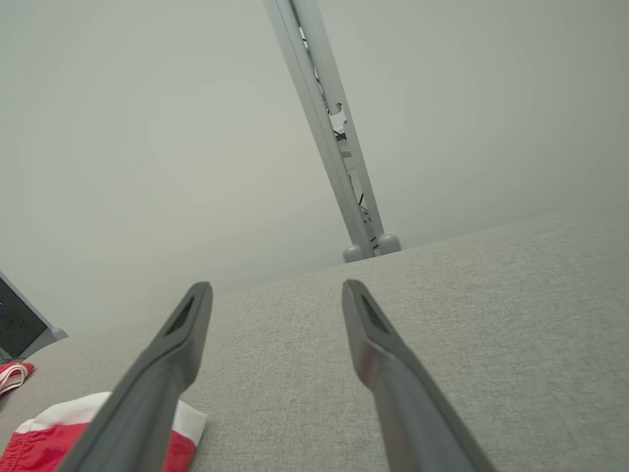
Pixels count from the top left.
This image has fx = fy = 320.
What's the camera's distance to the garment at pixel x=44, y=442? The garment at pixel x=44, y=442 sits about 7.8 inches away.
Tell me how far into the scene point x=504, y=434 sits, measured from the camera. Roughly 6.5 inches from the viewpoint.
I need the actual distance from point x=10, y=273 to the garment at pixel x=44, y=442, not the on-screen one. About 35.8 inches, straight-line.
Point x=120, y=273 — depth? Looks like 30.5 inches.
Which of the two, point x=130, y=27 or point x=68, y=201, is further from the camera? I'd go with point x=68, y=201.
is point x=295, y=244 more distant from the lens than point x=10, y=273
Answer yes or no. no
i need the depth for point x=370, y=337 3.2 inches or so.
